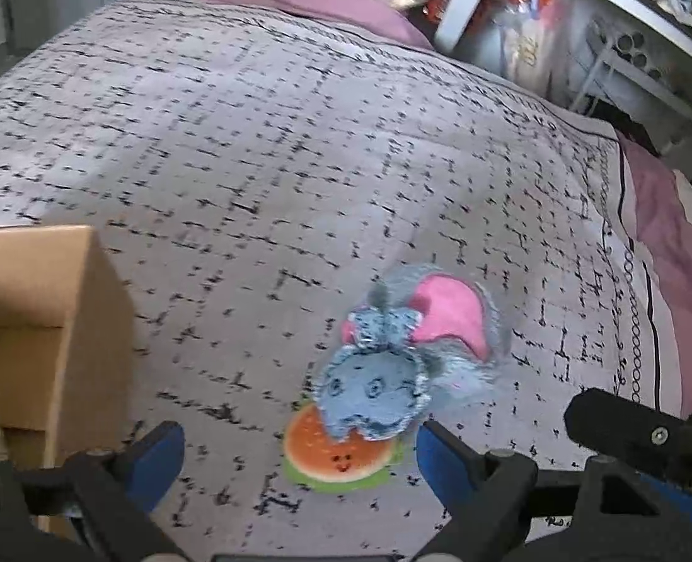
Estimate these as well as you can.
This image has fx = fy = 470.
**Question:** How far back from the lens is pixel (x=184, y=326) (centimetres)? Tell me briefly.
**Answer:** The camera sees pixel (x=184, y=326) at a depth of 28.0 cm.

**Question:** Locate a small watermelon-slice soft toy and estimate the distance from the camera (centimetres). If it isn't there, say "none".
**Answer:** (x=336, y=458), 21.9 cm

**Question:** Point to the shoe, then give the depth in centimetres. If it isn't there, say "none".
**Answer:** none

**Question:** What is the distance between the camera and the grey-blue plush toy (centimetres)? Use a full sentence. If it isn't there, say "none".
**Answer:** Looking through the camera, the grey-blue plush toy is about 22.0 cm away.

**Question:** What's the depth of the bedspread at (x=244, y=149) in this frame (centimetres)? Use a full sentence. If it isn't there, say "none".
**Answer:** The camera is separated from the bedspread at (x=244, y=149) by 39.6 cm.

